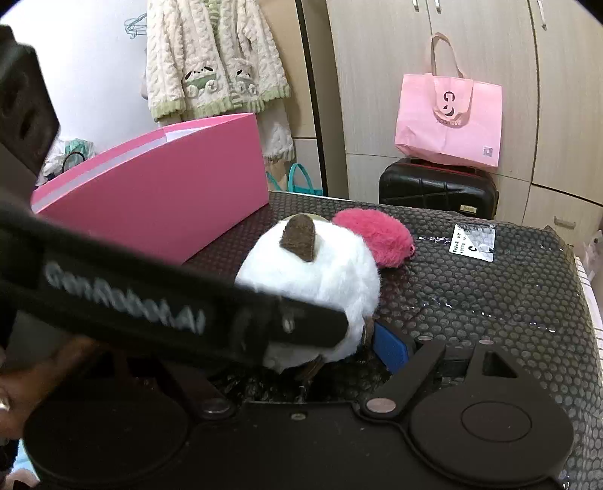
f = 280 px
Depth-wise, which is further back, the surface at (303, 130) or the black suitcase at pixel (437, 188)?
The surface at (303, 130)
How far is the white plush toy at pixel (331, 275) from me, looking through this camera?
11.5 cm
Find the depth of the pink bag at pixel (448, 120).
62.9 cm
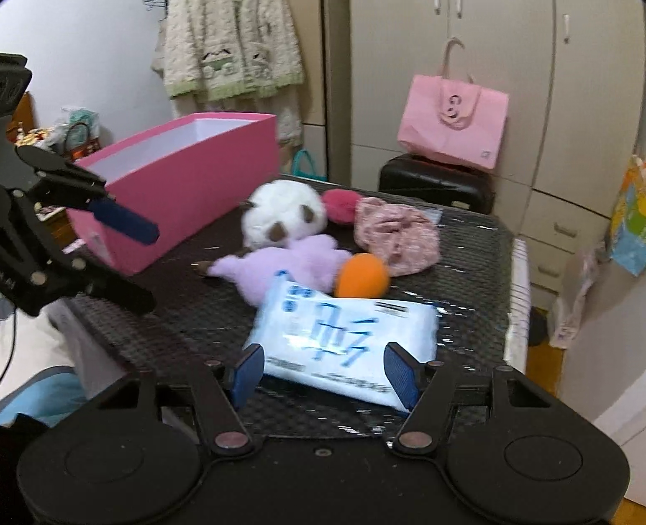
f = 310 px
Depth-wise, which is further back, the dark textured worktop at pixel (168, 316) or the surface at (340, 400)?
The dark textured worktop at pixel (168, 316)
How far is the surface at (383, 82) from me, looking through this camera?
95.0 cm
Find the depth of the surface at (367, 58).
92.4 cm
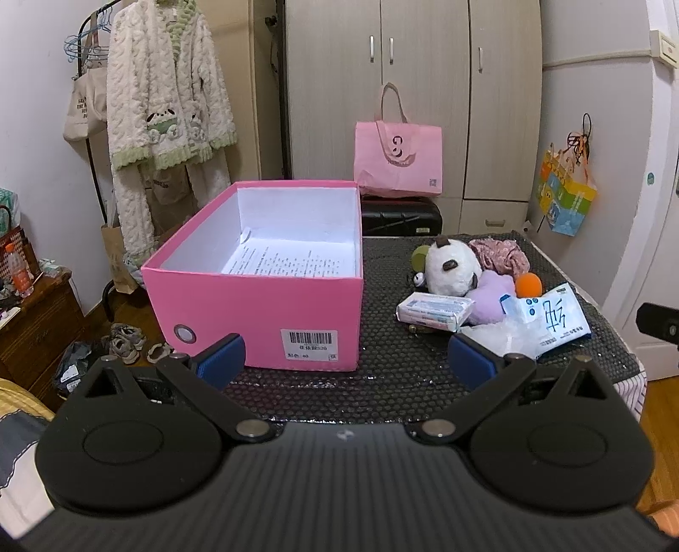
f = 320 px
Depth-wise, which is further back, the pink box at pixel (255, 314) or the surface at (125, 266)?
The surface at (125, 266)
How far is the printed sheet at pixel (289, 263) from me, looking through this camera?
47.7 cm
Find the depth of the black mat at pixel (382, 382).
28.5 cm
